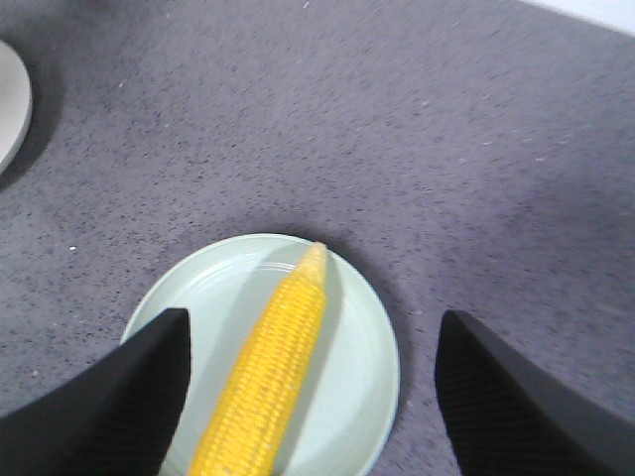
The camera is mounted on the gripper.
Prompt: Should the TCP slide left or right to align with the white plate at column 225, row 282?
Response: That's left.

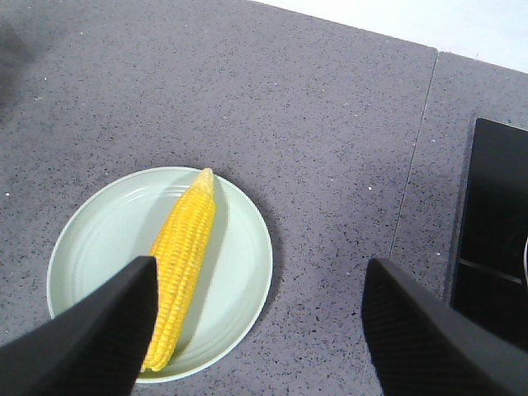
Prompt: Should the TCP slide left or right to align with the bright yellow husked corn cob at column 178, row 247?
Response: That's left.

